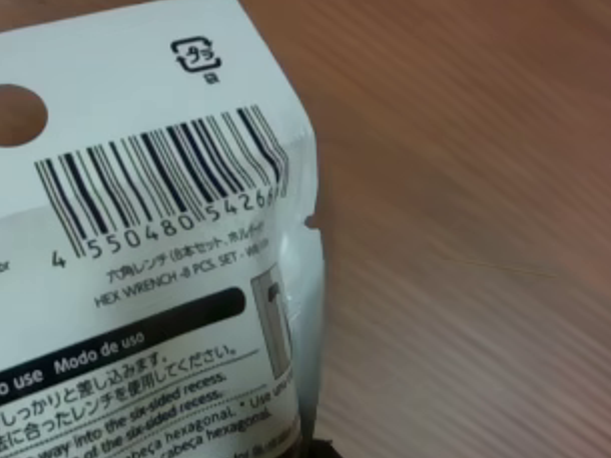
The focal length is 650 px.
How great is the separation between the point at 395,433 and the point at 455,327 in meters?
0.028

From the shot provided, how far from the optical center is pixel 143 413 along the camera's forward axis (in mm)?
66

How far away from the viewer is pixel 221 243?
0.074 m

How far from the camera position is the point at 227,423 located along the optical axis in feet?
0.235

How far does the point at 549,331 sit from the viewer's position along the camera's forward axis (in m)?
0.162

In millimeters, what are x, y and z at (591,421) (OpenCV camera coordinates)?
(67, 46, 172)

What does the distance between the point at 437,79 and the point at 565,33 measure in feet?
0.092

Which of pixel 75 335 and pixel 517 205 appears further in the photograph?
pixel 517 205

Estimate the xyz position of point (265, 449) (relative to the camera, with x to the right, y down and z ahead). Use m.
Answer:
(-0.005, 0.025, 0.074)

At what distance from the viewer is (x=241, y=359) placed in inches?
2.89

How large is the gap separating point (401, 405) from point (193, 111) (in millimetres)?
100

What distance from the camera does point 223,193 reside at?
0.076m

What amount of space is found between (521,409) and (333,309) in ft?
0.179

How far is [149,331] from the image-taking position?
0.067 m

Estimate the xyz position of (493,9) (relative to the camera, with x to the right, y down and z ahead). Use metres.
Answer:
(0.036, -0.044, 0.139)

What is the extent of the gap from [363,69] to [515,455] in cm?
10.0

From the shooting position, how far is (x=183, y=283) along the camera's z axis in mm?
70

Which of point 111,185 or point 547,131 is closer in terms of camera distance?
point 111,185

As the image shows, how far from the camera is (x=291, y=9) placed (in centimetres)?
12.7

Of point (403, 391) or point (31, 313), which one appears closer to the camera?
point (31, 313)
